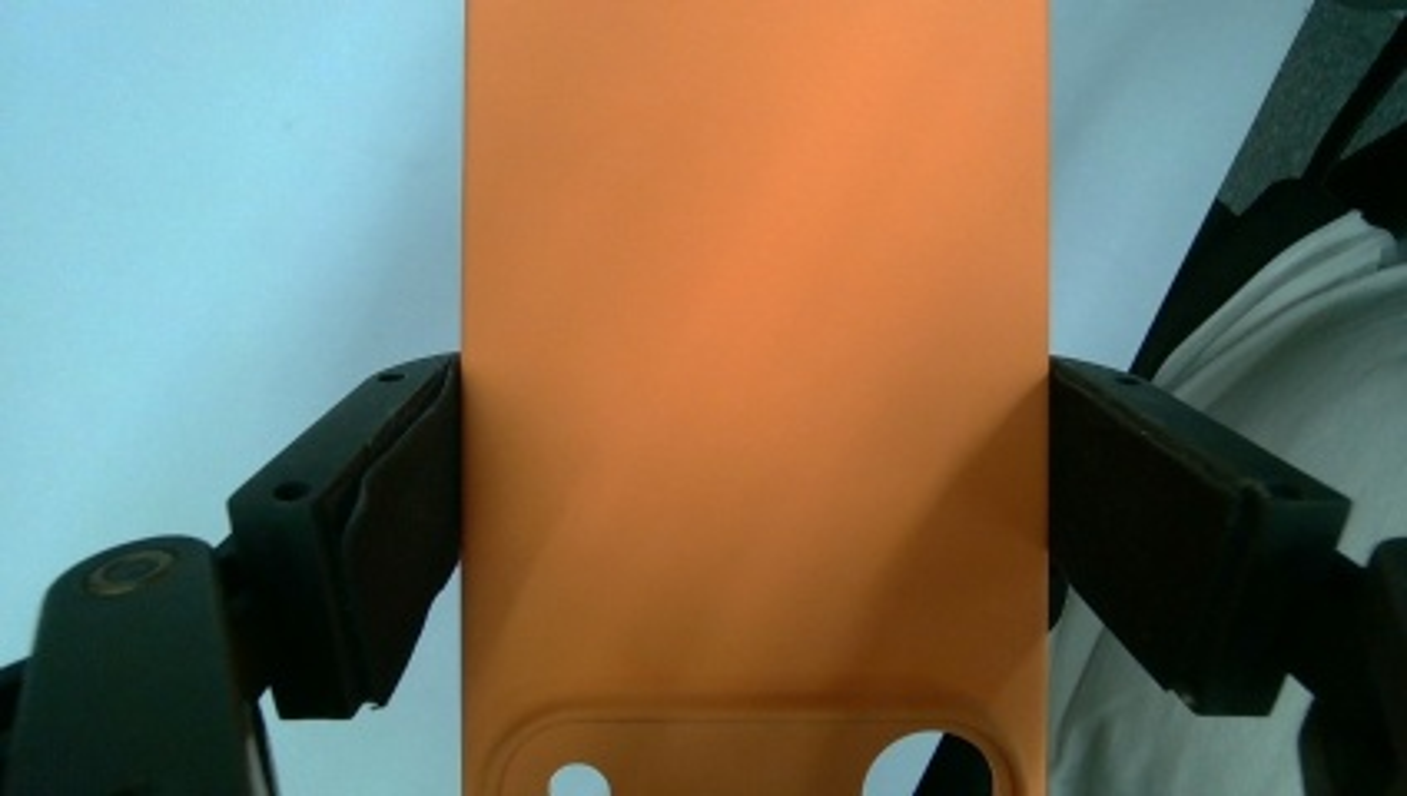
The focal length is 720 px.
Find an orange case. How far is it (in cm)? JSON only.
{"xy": [754, 203], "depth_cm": 8.4}
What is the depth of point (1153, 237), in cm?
23.5
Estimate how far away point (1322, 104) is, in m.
0.998
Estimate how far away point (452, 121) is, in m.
0.214
